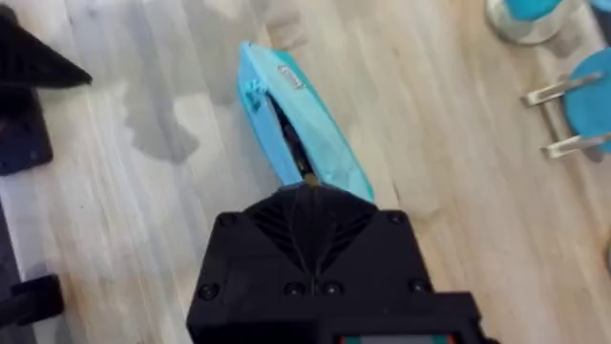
Which is nearest the camera out of the spot at pixel [151, 72] and the bag @ [315, 134]?
Should be the bag @ [315, 134].
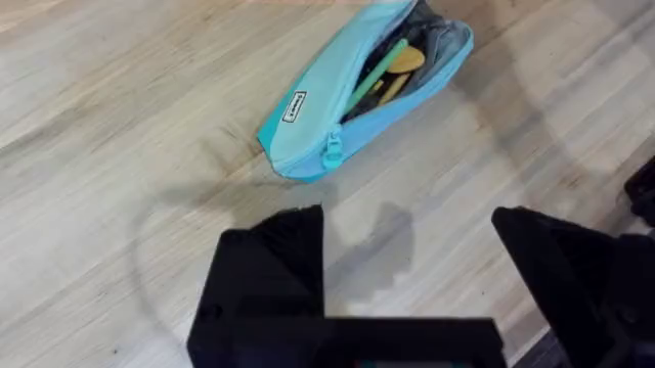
Which is nearest the camera out of the spot at pixel [600, 223] and the light green pen @ [378, 70]?
Should be the light green pen @ [378, 70].
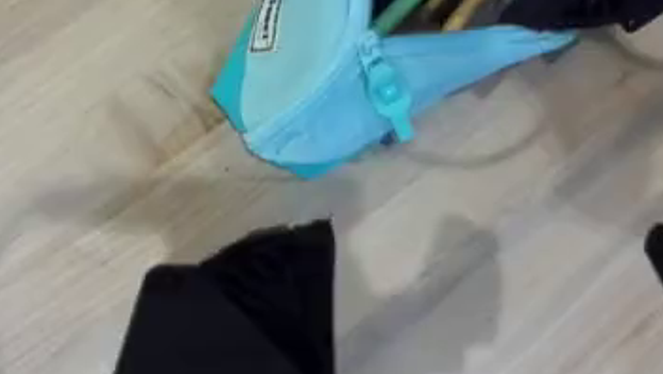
Which is nearest the camera out of the spot at pixel [629, 212] and the bag @ [306, 59]?
Should be the bag @ [306, 59].
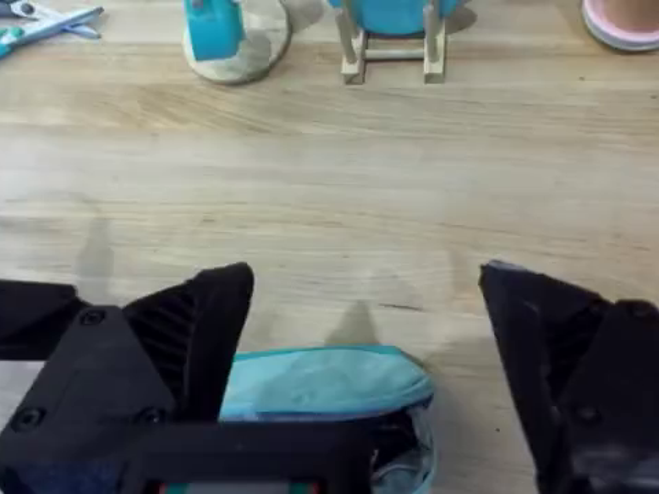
Which is nearest the camera out of the small wooden stand @ [396, 50] and the bag @ [323, 384]?
Should be the bag.
